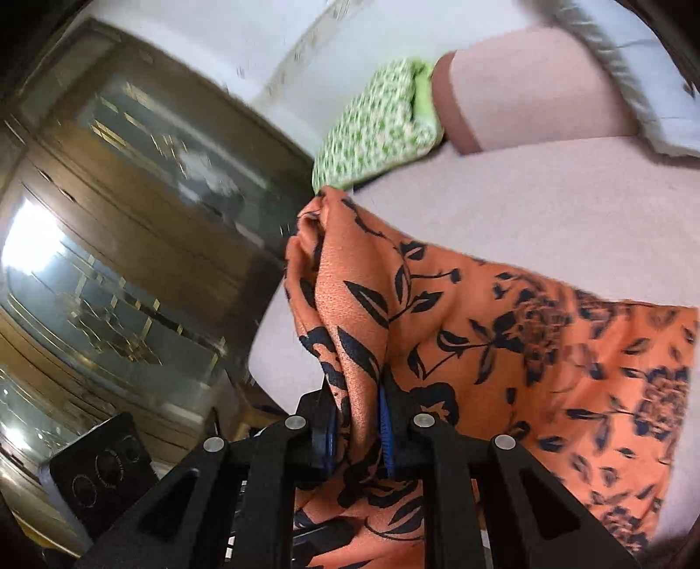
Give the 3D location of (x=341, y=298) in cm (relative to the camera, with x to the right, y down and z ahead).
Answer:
(-0.6, -0.2, 10.7)

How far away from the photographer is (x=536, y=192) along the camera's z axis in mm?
376

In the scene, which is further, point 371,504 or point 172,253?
point 172,253

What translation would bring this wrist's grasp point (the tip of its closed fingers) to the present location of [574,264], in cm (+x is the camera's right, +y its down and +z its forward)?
(30.3, -9.0, 15.2)

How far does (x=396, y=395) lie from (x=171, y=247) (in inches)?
51.49

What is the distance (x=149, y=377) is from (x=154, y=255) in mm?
599

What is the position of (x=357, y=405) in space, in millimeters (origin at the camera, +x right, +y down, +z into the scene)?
(1, 38, 94)

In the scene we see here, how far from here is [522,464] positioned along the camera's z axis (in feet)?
0.18

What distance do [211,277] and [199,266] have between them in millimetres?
81

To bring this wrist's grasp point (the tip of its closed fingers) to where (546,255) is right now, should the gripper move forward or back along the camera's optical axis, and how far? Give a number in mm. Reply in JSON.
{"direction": "forward", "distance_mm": 193}

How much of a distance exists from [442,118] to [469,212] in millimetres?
297

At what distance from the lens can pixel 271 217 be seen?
1.28 m

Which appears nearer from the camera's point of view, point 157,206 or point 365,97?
point 365,97

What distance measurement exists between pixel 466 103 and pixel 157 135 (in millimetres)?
1331

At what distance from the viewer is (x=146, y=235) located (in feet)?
3.11

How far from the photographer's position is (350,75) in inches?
29.77

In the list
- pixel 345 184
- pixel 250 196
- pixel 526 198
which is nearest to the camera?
pixel 526 198

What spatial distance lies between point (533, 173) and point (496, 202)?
0.11 metres

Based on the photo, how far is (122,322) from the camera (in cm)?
91.9

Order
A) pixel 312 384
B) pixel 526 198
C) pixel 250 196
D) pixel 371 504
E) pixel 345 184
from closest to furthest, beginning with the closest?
pixel 371 504, pixel 526 198, pixel 312 384, pixel 345 184, pixel 250 196

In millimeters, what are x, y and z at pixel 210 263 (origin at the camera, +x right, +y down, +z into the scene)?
(-690, -188, 1154)

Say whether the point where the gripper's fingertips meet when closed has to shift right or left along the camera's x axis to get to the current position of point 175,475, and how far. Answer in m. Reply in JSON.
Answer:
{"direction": "left", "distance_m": 0.050}

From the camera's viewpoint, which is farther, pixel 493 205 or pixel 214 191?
pixel 214 191

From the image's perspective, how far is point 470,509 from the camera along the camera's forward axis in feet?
0.14

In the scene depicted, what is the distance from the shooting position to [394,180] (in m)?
0.71

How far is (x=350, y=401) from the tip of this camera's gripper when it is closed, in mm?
34

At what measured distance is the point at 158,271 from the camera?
1.01 m
